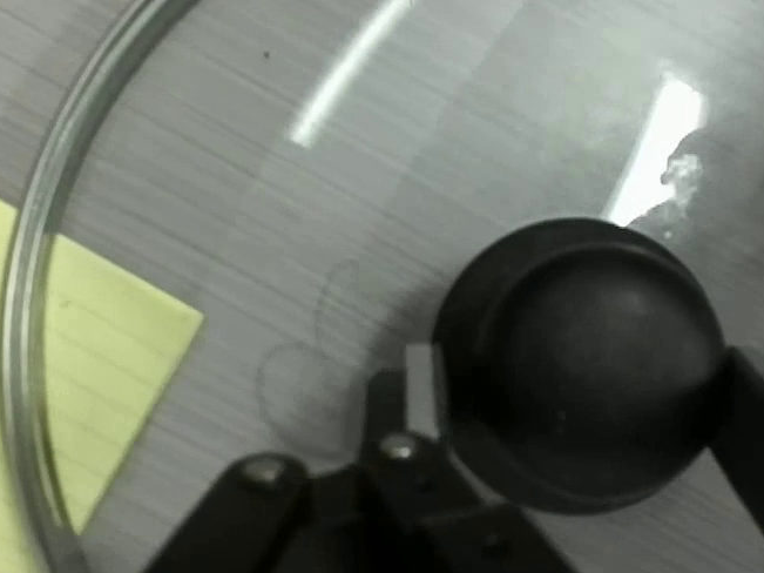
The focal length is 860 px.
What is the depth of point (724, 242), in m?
0.214
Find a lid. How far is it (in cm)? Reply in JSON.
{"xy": [444, 61], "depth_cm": 21.5}
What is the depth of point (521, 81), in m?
0.215
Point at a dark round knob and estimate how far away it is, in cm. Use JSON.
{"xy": [580, 337], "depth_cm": 15.4}
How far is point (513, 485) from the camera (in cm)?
16.3
